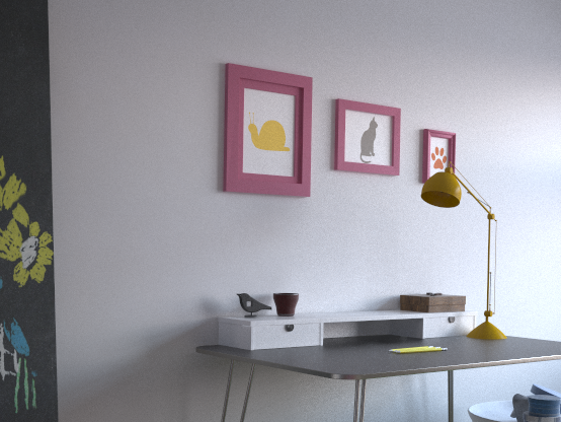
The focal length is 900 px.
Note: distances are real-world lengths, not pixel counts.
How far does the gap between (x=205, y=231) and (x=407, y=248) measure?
0.97 metres

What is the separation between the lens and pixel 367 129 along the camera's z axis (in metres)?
3.52

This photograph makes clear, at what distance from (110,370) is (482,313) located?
1794 millimetres

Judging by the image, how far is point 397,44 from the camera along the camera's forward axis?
3638mm

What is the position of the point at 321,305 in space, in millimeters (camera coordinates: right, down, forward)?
(155, 358, 3373)

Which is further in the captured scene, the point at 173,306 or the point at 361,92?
the point at 361,92

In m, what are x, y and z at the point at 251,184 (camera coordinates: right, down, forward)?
(-0.10, -0.09, 3.17)

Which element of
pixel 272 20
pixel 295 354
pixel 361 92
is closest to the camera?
pixel 295 354

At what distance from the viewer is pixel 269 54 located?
3.26 meters

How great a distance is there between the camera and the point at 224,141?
10.3 feet

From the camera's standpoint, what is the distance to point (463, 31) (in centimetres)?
387

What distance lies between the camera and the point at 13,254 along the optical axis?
2.54 m

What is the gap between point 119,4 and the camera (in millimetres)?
2905

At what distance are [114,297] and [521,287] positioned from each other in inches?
80.5

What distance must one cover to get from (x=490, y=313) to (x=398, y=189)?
2.03 ft

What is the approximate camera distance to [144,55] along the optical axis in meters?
2.95

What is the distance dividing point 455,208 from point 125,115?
1.58 m

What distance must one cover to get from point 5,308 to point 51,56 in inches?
30.8

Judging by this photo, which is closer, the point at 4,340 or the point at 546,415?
the point at 4,340

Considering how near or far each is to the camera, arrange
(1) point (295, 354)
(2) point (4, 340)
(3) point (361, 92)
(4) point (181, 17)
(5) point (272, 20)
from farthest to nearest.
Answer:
(3) point (361, 92), (5) point (272, 20), (4) point (181, 17), (1) point (295, 354), (2) point (4, 340)

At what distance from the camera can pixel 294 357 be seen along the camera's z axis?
2752 mm

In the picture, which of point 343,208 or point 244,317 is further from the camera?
point 343,208

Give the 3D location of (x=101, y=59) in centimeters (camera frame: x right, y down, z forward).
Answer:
(-56, -47, 286)
